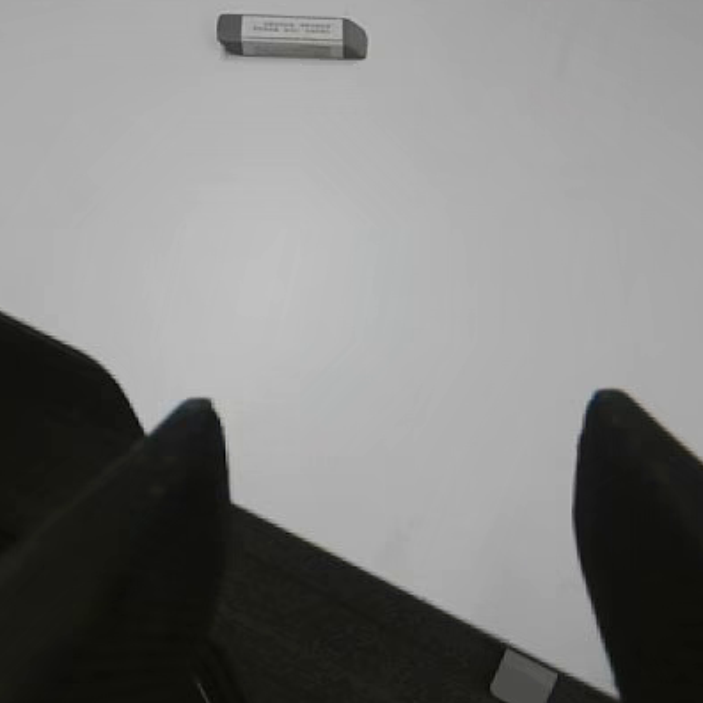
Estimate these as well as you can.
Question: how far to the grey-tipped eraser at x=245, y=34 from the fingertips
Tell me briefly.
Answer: The gap from the gripper tips to the grey-tipped eraser at x=245, y=34 is around 11.6 inches.

